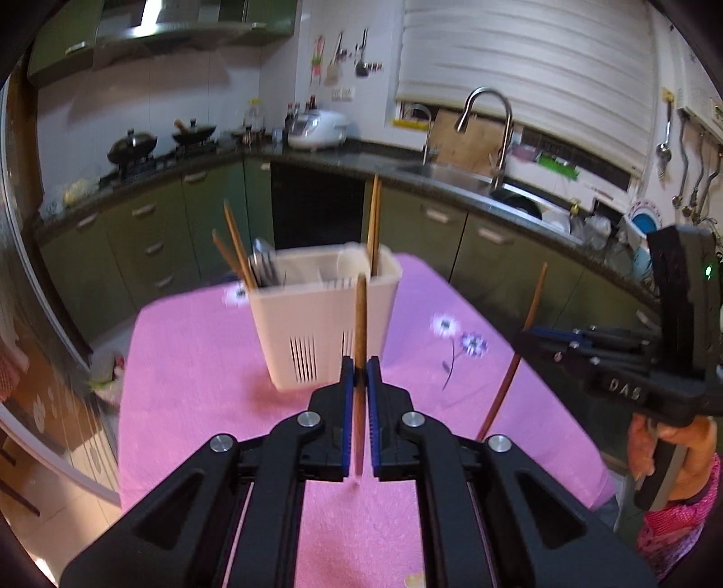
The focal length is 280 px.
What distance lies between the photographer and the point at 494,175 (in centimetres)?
100.2

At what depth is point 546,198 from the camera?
995 mm

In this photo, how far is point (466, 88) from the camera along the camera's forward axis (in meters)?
1.040

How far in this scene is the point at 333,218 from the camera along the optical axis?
116.6cm

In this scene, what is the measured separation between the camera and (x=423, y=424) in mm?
73

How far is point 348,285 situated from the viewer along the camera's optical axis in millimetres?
239

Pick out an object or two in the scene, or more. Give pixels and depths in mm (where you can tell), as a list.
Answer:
- white utensil caddy (323, 321): 260 mm
- pink flowered tablecloth (190, 362): 335 mm
- wooden chopstick (360, 326)

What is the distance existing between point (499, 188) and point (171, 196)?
61.74 inches

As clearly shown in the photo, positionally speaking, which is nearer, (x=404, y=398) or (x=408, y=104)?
(x=404, y=398)

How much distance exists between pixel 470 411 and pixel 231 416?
0.295 meters

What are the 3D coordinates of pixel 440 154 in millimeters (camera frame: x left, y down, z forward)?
(-403, -699, 1201)

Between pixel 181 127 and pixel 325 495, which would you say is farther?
pixel 181 127

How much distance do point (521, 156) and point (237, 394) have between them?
4.527 feet

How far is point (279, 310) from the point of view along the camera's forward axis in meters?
0.237

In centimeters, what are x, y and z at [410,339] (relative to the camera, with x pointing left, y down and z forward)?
(-7.8, 6.3, 41.0)

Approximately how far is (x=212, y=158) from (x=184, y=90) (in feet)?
2.486

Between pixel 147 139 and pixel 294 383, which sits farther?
pixel 147 139

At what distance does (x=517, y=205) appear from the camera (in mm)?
905
